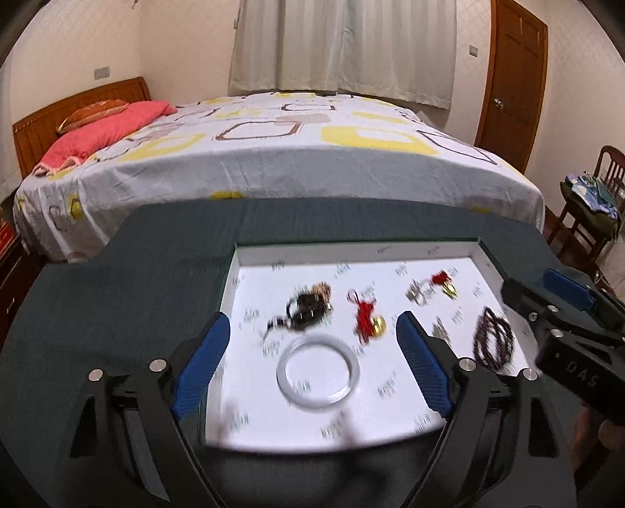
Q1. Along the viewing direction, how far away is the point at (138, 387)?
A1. approximately 55 millimeters

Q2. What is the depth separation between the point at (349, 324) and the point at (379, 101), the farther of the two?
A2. approximately 1130 millimeters

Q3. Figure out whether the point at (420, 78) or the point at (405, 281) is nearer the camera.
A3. the point at (405, 281)

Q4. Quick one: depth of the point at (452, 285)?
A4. approximately 262 millimeters

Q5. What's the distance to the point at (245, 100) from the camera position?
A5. approximately 1199 millimeters

